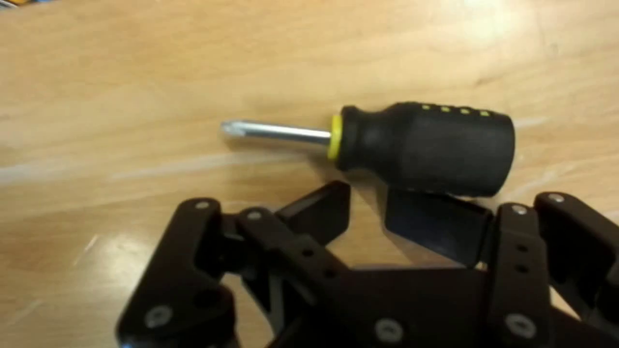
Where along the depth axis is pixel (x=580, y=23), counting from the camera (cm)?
Estimated at 14.8 centimetres.
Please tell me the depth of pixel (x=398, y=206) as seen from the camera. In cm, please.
15.3 centimetres.
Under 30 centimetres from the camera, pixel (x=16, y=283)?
Yes
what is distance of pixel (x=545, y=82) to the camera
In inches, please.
The camera is 6.0 inches from pixel (x=545, y=82).
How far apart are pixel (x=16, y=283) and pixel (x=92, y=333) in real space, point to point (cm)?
Somewhere around 4.6 centimetres.
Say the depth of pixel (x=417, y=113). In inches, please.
It's 5.0 inches away.
